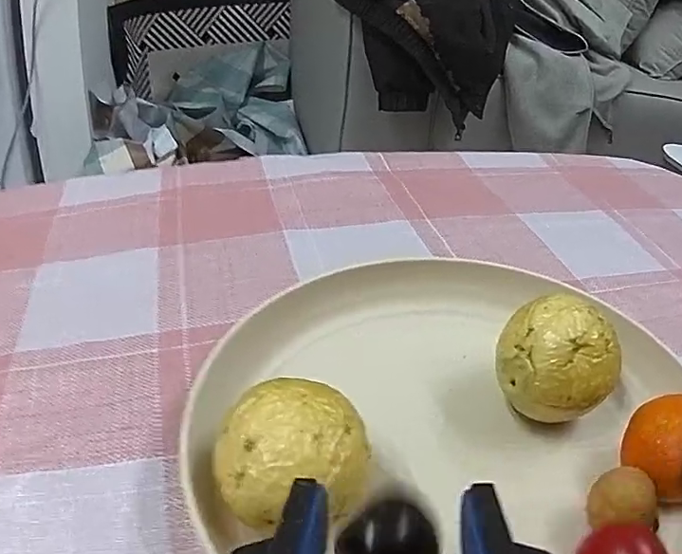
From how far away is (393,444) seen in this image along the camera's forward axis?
0.676 feet

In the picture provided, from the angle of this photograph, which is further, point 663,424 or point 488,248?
point 488,248

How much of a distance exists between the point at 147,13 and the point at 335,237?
1.489 m

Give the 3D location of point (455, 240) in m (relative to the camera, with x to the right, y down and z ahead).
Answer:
(0.067, -0.022, 0.339)

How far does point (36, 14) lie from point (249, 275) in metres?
1.070

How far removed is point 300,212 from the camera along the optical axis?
360mm

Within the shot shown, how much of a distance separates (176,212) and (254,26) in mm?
1462

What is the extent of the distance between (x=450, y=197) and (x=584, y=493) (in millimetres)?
238

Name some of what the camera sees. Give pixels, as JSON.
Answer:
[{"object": "dark plum", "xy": [387, 536]}]

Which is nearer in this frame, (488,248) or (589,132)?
(488,248)

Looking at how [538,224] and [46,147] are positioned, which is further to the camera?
[46,147]

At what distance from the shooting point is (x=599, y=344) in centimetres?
19.2

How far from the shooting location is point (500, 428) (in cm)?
21.4

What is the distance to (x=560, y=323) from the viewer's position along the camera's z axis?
195 millimetres

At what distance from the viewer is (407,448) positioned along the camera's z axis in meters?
0.205

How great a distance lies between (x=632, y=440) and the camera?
0.181 meters

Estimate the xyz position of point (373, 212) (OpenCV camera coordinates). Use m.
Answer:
(0.020, -0.040, 0.361)

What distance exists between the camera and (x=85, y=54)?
44.65 inches
